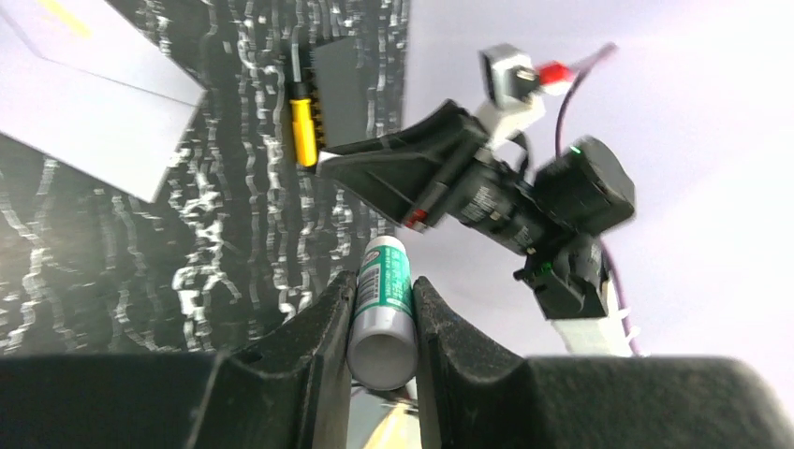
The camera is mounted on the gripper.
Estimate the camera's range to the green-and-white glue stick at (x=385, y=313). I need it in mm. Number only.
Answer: 111
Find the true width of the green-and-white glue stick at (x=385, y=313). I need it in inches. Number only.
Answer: 0.7
